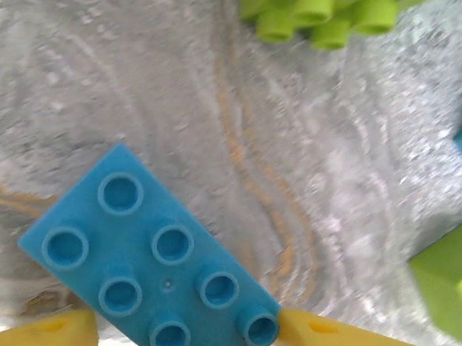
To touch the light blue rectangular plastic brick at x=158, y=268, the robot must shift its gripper 0.6 centimeters to the left, 2.2 centimeters up and 0.3 centimeters back.
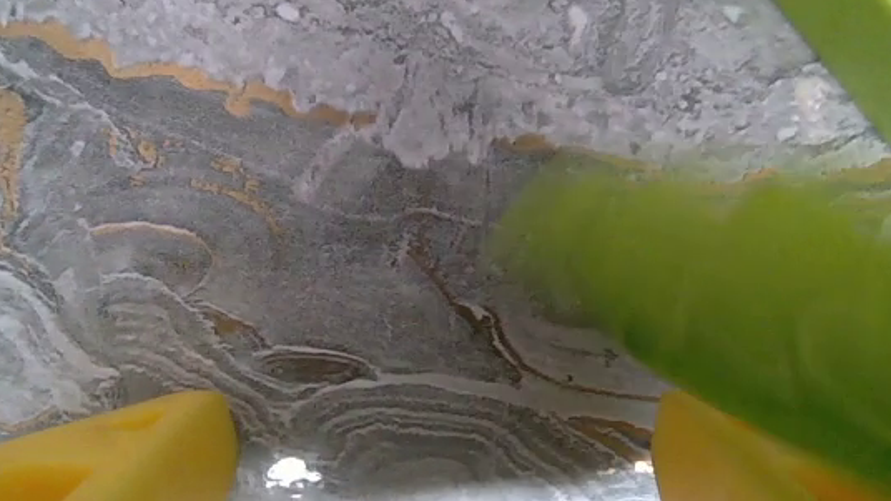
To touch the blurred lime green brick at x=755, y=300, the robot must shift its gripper 4.6 centimeters to the right, 1.6 centimeters up and 0.9 centimeters forward.
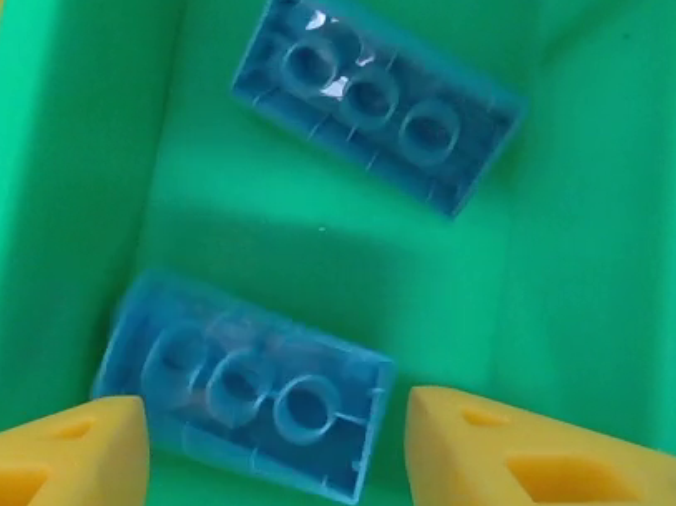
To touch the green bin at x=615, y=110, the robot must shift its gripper 6.3 centimeters to the right, 3.3 centimeters up and 4.2 centimeters forward.
